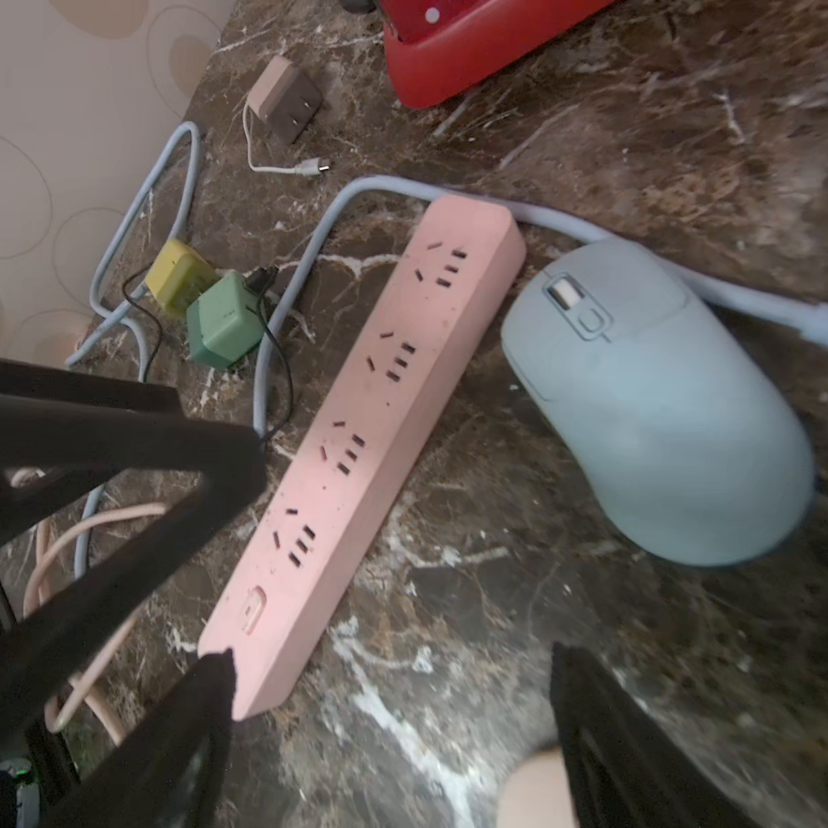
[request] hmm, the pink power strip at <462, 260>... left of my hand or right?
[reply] right
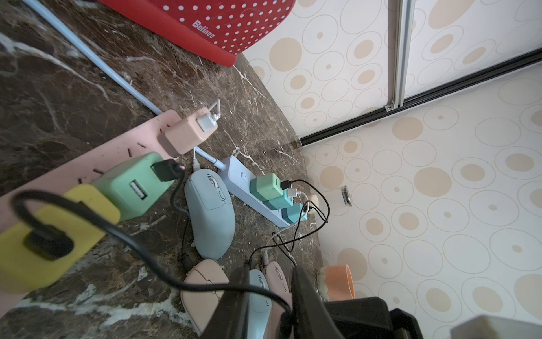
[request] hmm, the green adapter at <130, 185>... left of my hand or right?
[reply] left
